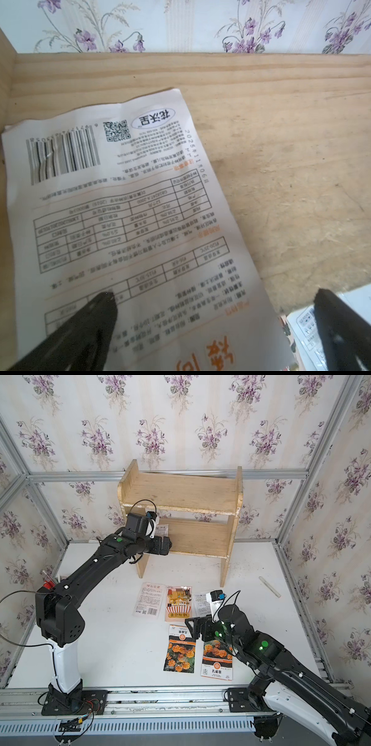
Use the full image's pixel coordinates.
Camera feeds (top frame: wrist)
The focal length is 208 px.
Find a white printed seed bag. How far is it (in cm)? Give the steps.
Location: (121, 208)
Opposite edges: (12, 245), (238, 229)
Size in pixels = sqrt((238 - 12)**2 + (245 - 229)**2) = 227 px
Actual size ~ 11.7 cm
Distance = focal length * actual size / size in pixels = 208 * 11.7 / 227 = 10.7 cm
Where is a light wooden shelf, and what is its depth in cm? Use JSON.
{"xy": [339, 161], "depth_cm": 16.5}
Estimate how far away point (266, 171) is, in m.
0.148
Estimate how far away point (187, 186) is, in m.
0.128
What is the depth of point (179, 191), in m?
0.126
